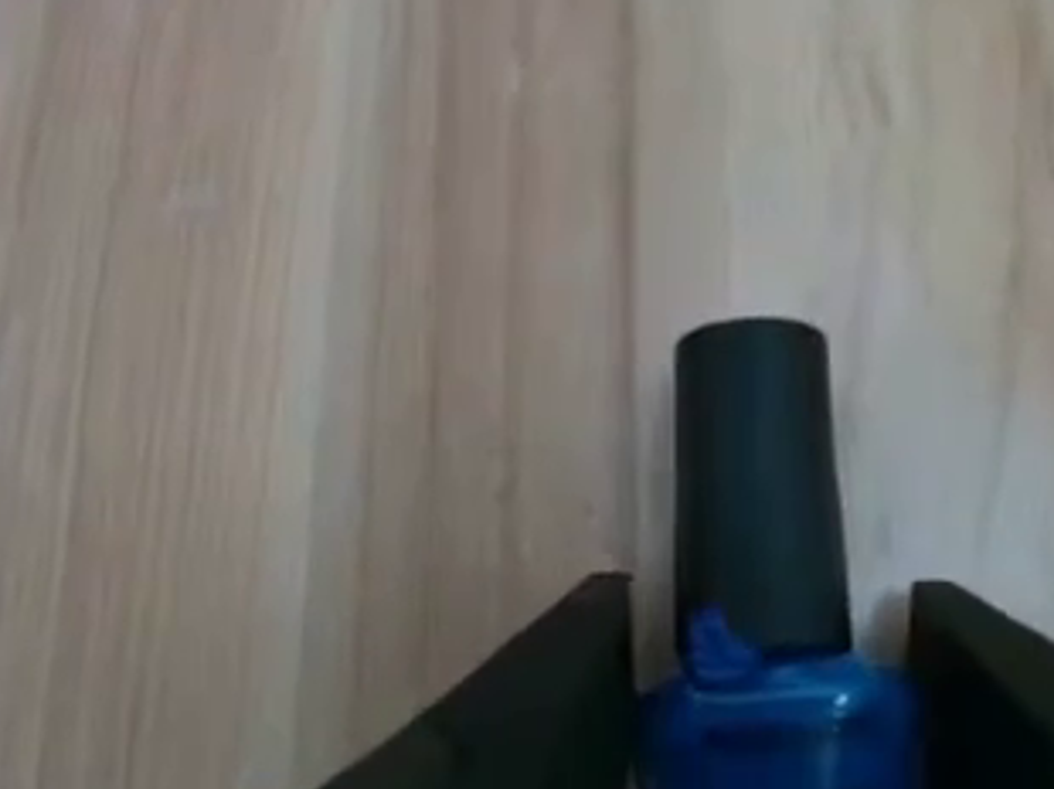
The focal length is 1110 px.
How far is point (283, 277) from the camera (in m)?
0.12
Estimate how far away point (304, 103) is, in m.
0.12
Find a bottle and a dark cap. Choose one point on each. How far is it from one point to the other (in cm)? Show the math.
Bottle: pixel (776, 756), depth ≈ 9.0 cm
Dark cap: pixel (759, 545), depth ≈ 9.8 cm
Offset across the image ≈ 1.6 cm
Depth offset = 9.8 − 9.0 = 0.8 cm
Total distance = √(offset across the image² + depth offset²) = √(1.6² + 0.8²) = 1.8 cm
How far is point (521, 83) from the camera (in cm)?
12.5
